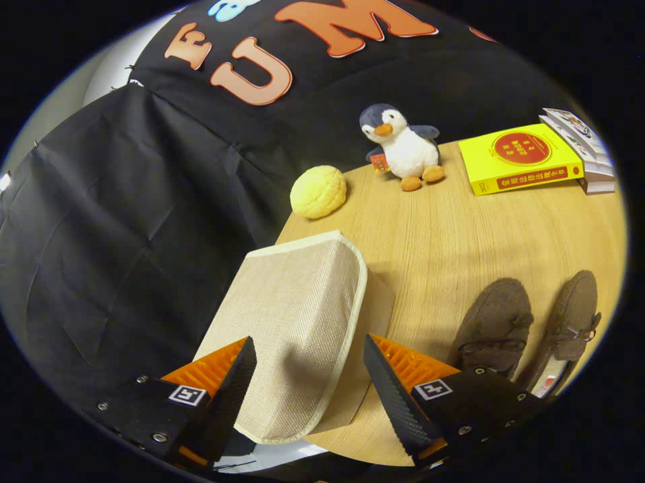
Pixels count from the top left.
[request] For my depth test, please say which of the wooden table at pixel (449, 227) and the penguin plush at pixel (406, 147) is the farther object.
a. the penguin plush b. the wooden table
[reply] a.
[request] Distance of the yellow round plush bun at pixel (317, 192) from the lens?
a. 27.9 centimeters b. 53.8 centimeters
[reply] b.
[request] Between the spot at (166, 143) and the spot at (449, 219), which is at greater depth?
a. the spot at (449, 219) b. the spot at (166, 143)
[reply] b.
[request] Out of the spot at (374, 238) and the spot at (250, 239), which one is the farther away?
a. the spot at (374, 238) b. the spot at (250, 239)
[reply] b.
